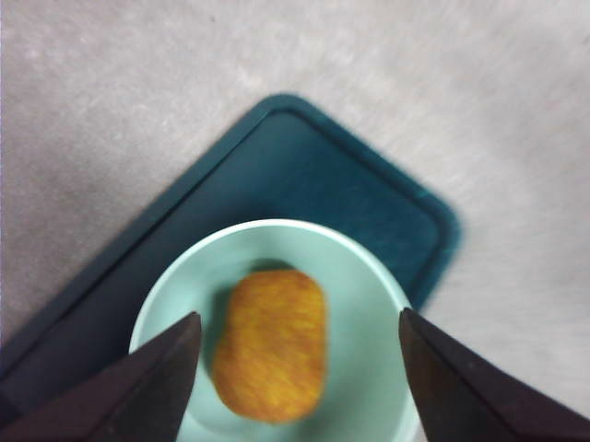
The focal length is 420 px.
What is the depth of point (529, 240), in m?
0.29
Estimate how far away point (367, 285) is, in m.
0.21
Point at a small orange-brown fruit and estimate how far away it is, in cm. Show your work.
Pixel: (270, 343)
Edge pixels: (268, 271), (268, 422)
Size in the image = 422 - 271 = 151 px
True size ≈ 6.8 cm
Depth = focal length × true size / size in the image = 420 × 6.8 / 151 = 18.9 cm
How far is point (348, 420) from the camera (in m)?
0.20
